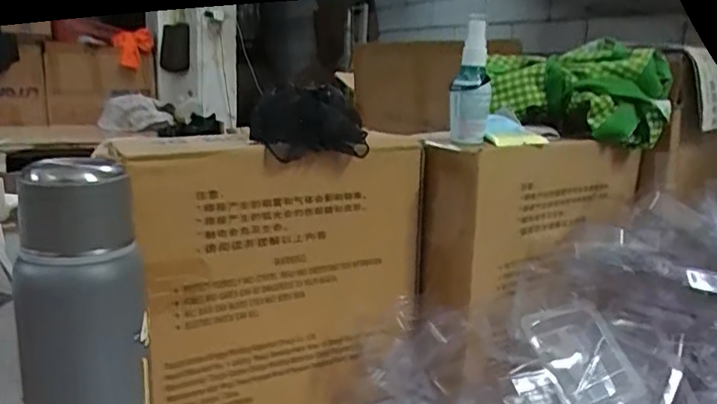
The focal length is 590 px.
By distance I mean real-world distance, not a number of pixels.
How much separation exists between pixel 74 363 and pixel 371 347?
28.7 centimetres

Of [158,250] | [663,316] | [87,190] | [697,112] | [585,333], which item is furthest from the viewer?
[697,112]

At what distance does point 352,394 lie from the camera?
0.591 meters

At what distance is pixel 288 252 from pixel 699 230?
1.364 ft

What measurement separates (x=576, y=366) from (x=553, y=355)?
0.87 inches

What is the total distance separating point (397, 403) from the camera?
594 millimetres

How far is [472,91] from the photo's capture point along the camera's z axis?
1.848 ft

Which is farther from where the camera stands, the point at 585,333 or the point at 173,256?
the point at 585,333

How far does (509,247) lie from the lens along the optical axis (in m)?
0.586

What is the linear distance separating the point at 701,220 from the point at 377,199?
33.1 cm

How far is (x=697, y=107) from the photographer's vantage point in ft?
2.207

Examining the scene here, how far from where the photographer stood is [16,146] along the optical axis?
8.071ft

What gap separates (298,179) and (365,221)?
88mm

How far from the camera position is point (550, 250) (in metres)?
0.636

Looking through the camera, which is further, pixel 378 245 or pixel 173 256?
pixel 378 245

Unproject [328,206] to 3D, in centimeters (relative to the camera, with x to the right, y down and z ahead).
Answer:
(-2.8, 0.4, 53.7)

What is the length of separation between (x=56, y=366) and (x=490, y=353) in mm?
391

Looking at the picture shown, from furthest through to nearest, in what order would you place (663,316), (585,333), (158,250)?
(663,316)
(585,333)
(158,250)

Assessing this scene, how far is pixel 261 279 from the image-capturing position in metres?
0.525

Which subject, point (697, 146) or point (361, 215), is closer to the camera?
point (361, 215)

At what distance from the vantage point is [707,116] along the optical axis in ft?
2.168

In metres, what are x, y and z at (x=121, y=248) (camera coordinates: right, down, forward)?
(-0.153, 0.030, 0.378)

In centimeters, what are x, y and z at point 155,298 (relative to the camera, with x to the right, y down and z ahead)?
(-16.6, 7.9, 47.9)
